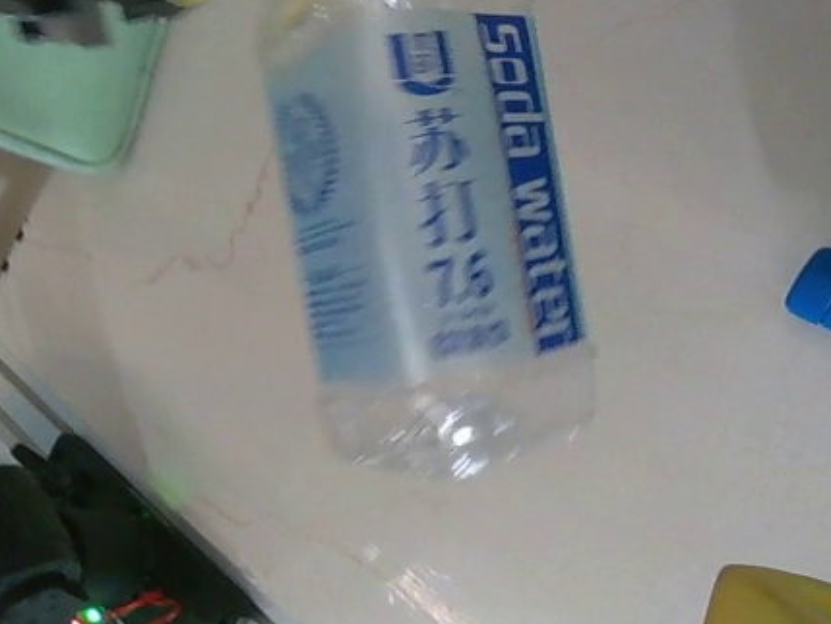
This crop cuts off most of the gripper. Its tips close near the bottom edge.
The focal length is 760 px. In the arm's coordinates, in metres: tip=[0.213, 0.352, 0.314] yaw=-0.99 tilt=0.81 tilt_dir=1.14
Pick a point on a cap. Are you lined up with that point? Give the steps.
Cap: at (826, 297)
Spot straight below the gripper: (654, 510)
Offset right in the picture ≈ 0.073 m
Offset up in the picture ≈ 0.085 m
Picture right, in the arm's axes = (cos(yaw), sin(yaw)) = (cos(-0.99), sin(-0.99)) = (0.549, -0.836)
Picture up, in the arm's axes = (-sin(yaw), cos(yaw)) = (0.836, 0.549)
Move = offset right * picture right + offset up * picture up = 0.073 * (0.549, -0.836) + 0.085 * (0.836, 0.549) = (0.111, -0.014) m
Target = tip + move = (0.213, 0.352) + (0.111, -0.014) = (0.324, 0.338) m
Distance to move = sqrt(0.111^2 + (-0.014)^2) = 0.112 m
Lined up (within 0.02 m)? 0.112 >= 0.02, so no
